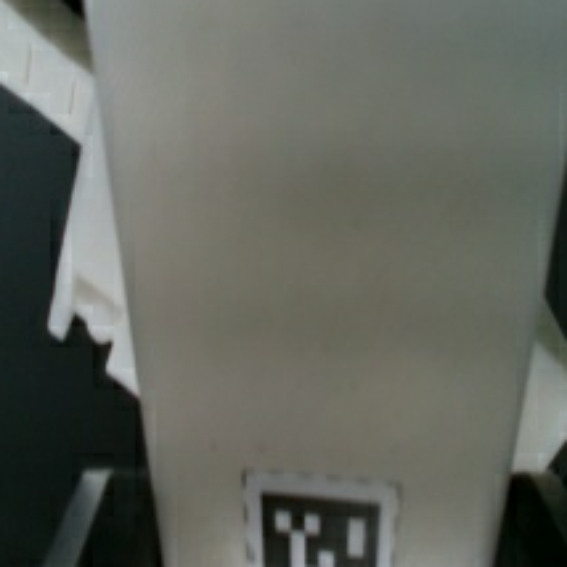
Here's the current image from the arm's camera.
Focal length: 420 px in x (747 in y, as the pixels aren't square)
Prompt: depth from camera for pixel [27, 425]
(Unit: mm) No need to be exact.
Response: 287 millimeters

Prompt: depth from camera for pixel [91, 425]
(Unit: mm) No need to be exact.
Response: 286 millimeters

Prompt: depth from camera for pixel [3, 154]
(Unit: mm) No need to be exact.
Response: 230 millimeters

Prompt: depth from camera for pixel [552, 290]
(Unit: mm) No need to be exact.
Response: 248 millimeters

